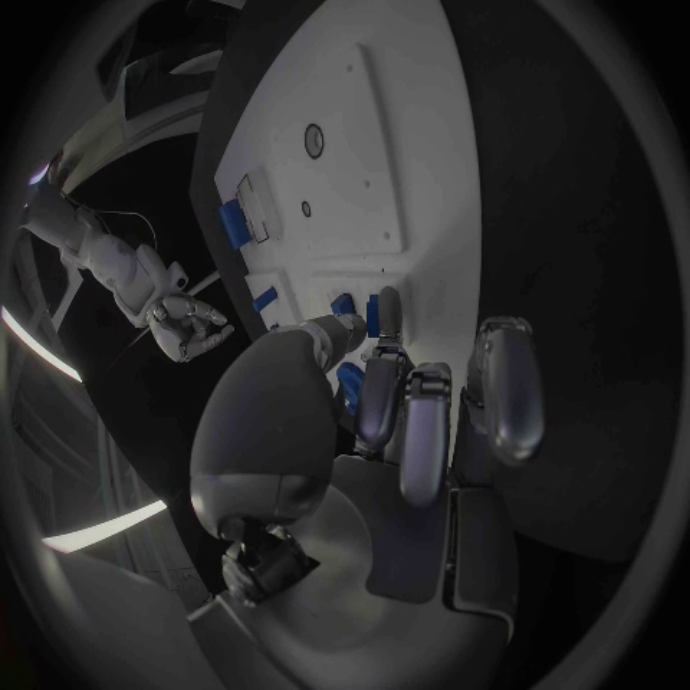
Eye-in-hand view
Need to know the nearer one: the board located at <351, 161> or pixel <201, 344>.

The board located at <351, 161>

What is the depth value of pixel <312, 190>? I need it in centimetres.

14.2 centimetres

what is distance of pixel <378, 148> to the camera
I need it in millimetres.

93 millimetres

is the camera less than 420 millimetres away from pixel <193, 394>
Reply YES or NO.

NO

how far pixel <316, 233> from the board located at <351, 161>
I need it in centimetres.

6.7 centimetres

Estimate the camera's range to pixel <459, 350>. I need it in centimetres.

13.8 centimetres

